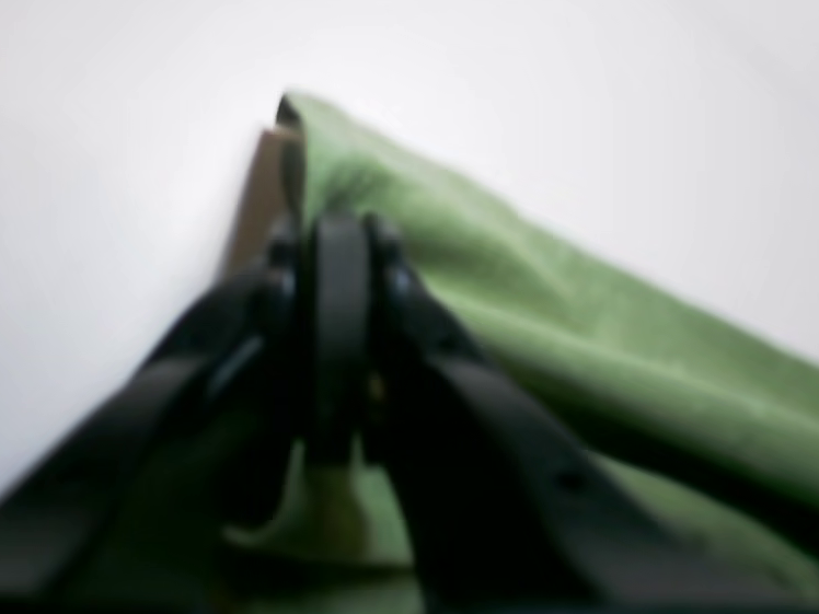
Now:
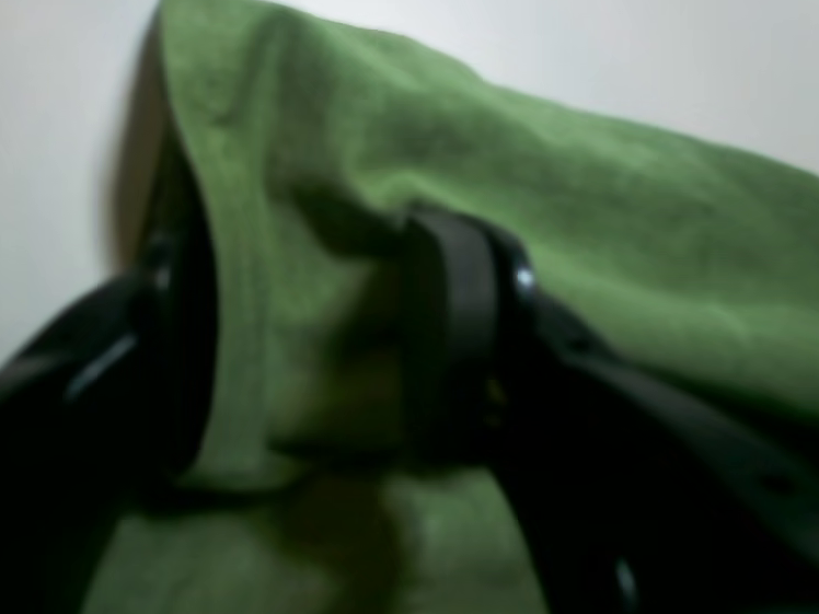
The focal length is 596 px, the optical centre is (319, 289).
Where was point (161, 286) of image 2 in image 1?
on the gripper
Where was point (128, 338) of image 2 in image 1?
on the gripper
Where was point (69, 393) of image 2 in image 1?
on the gripper
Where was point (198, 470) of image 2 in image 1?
moved
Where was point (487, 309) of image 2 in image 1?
on the gripper
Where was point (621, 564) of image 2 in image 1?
on the gripper
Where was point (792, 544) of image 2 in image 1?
on the gripper
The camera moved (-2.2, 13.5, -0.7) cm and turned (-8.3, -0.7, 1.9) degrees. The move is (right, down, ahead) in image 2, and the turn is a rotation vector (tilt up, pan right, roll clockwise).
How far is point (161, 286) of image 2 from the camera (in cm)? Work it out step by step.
Same point in image 1: it moves with the camera, so can't triangulate
Depth by eye ~ 9.0 cm
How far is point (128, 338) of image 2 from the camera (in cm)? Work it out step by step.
Same point in image 1: it moves with the camera, so can't triangulate
Depth by eye ~ 8.1 cm
